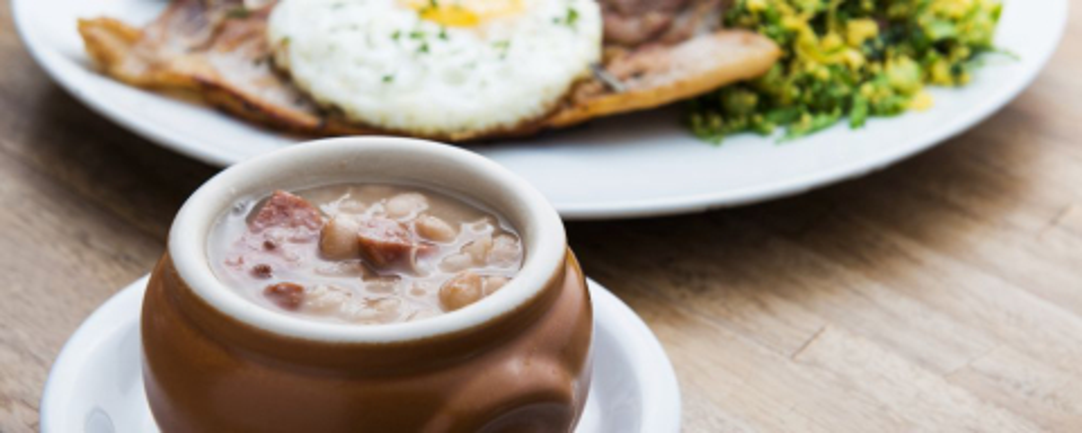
What's farther from the viewpoint: point (x=109, y=334) or point (x=418, y=346)? Answer: point (x=109, y=334)
What's the range from the camera to point (x=391, y=249)? Answer: Somewhere near 48.6 centimetres.
Depth of the meat chunk @ (x=287, y=213) from the viewer? Answer: Its depth is about 49.9 centimetres.
What is the depth value of point (x=465, y=280)? Answer: Around 47.9 centimetres.
